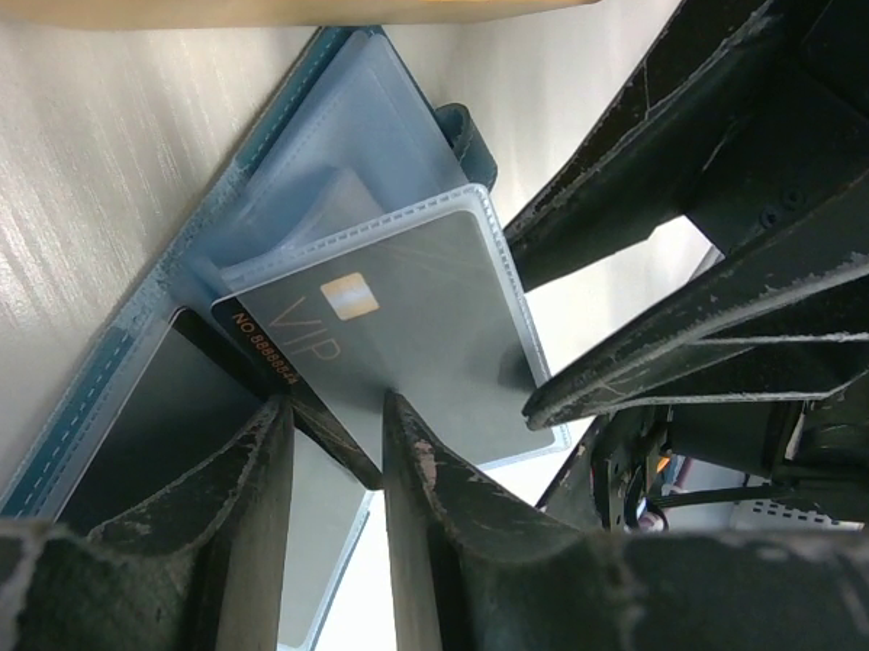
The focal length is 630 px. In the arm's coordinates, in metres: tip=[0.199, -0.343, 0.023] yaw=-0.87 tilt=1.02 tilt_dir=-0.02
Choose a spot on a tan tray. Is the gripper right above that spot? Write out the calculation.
Tan tray: at (139, 9)
Where the gripper would land: (335, 409)
Error right in the picture ≈ -0.051 m
Error up in the picture ≈ 0.076 m
Picture right, in the arm's axes = (cos(yaw), sin(yaw)) = (cos(-0.87), sin(-0.87)) = (0.645, -0.764)
Picture up, in the arm's axes = (-sin(yaw), cos(yaw)) = (0.764, 0.645)
Move = error right * picture right + error up * picture up = -0.051 * (0.645, -0.764) + 0.076 * (0.764, 0.645) = (0.025, 0.088) m
Target = tip + move = (0.199, -0.343) + (0.025, 0.088) = (0.224, -0.255) m
Distance to move = sqrt(0.025^2 + 0.088^2) = 0.091 m
Lined up (within 0.02 m)? 0.091 >= 0.02, so no
